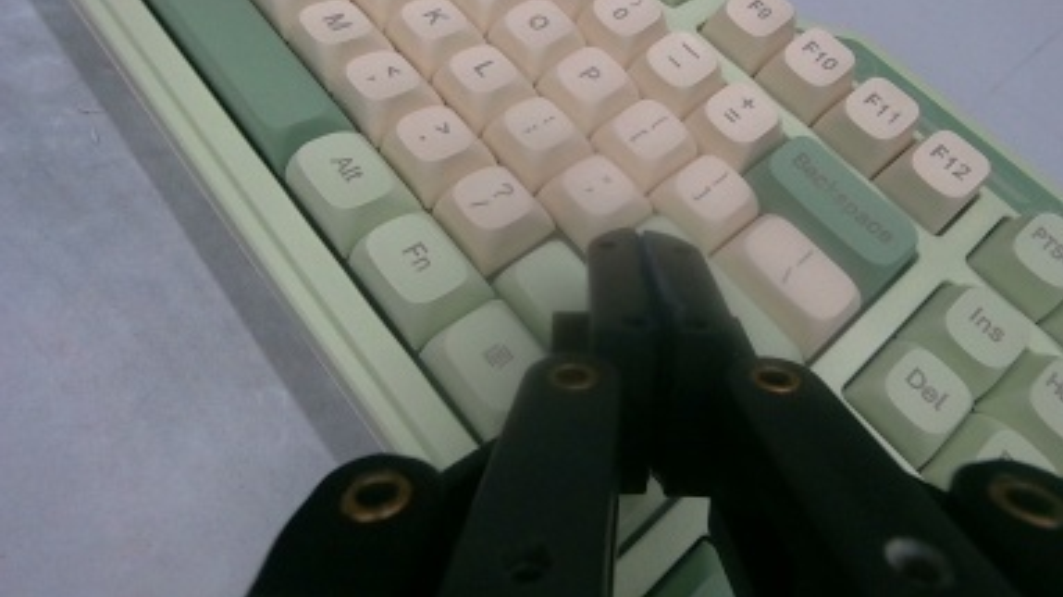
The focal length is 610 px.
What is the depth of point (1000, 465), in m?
0.061
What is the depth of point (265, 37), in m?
0.127
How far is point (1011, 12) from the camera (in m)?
0.243
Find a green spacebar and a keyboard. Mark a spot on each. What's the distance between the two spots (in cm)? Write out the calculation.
Green spacebar: pixel (284, 109), depth ≈ 11.9 cm
Keyboard: pixel (439, 101), depth ≈ 12.8 cm
Gap in the image plane ≈ 2.9 cm
Depth gap = 12.8 - 11.9 = 0.9 cm
Distance = sqrt(gap in the image plane^2 + depth gap^2) = sqrt(2.9^2 + 0.9^2) = 3.0 cm
